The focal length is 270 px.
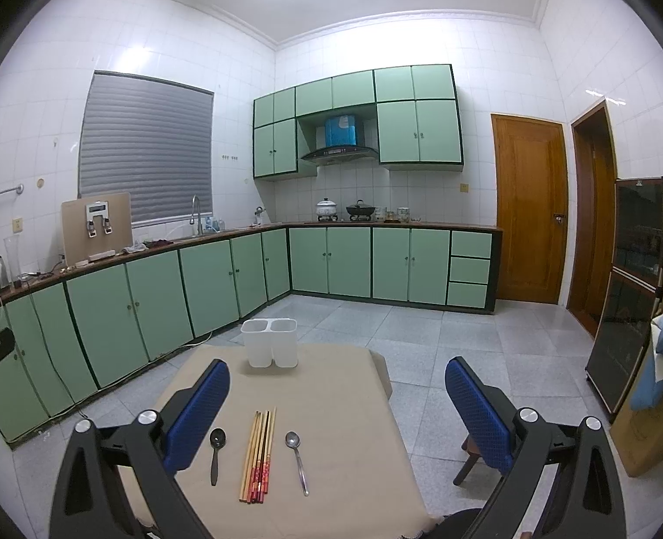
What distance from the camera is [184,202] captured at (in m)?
2.192

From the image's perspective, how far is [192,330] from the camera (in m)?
1.783

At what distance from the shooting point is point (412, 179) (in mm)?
2698

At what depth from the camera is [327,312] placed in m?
2.458

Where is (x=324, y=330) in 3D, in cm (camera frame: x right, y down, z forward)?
(-5.4, 48.2, 209.0)

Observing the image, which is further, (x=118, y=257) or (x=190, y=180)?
(x=190, y=180)

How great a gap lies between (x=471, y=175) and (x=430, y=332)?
67.41 inches

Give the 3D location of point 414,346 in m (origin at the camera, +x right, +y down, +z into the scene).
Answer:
(0.583, 0.534, 1.764)

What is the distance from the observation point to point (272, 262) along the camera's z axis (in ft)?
8.715

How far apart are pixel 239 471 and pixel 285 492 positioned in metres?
0.096

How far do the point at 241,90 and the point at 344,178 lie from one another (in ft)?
5.693

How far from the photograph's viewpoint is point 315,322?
2.223m

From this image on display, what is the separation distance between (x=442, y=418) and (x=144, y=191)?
8.555 feet

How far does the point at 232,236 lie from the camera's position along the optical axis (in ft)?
6.940

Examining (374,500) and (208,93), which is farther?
(208,93)

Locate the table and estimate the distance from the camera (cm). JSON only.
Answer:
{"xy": [346, 404], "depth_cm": 55.3}

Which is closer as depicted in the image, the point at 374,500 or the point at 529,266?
the point at 374,500

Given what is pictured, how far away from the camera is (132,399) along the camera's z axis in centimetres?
110.0
